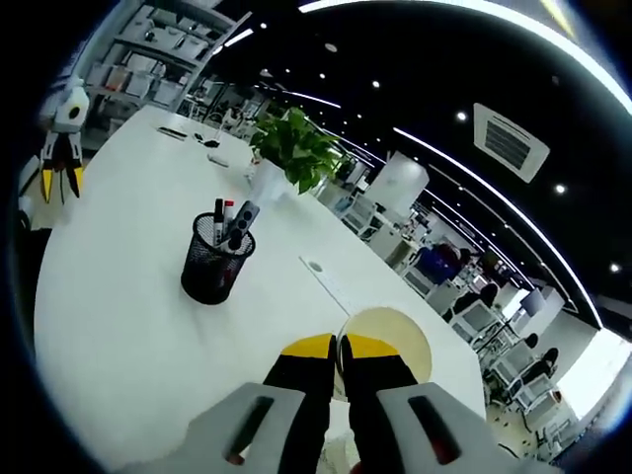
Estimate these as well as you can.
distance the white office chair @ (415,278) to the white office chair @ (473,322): 36.7 inches
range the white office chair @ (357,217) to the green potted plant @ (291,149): 110.5 inches
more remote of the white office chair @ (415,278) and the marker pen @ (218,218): the white office chair
